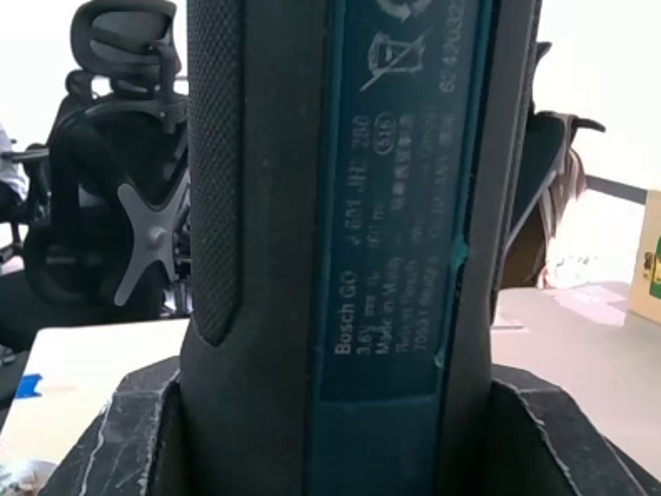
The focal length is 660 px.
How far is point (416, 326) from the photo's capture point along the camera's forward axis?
2.59 inches

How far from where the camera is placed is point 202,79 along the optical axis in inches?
2.52

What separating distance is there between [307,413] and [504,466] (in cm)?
2.5

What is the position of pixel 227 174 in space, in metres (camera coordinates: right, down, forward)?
(-0.010, -0.007, 0.064)

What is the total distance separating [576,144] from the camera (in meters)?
1.30

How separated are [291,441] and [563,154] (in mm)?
1286

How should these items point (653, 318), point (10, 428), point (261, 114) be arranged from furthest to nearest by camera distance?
1. point (653, 318)
2. point (10, 428)
3. point (261, 114)

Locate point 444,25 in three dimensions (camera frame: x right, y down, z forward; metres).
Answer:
(0.010, -0.019, 0.060)

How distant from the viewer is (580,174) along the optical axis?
1.31 metres

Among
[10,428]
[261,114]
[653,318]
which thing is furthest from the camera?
[653,318]

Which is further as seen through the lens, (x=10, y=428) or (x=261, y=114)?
(x=10, y=428)

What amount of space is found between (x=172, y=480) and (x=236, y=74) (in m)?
0.04

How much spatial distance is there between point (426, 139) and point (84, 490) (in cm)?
4.6

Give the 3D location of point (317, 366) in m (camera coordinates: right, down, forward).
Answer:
(-0.001, 0.012, 0.065)

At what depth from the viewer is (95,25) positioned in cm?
132.8

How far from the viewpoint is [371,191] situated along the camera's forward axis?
0.202 feet

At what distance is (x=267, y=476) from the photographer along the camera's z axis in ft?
0.23

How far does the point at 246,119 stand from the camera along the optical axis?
6.2 centimetres

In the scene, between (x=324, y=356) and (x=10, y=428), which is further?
(x=10, y=428)

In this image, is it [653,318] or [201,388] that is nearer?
[201,388]

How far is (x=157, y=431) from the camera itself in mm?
67
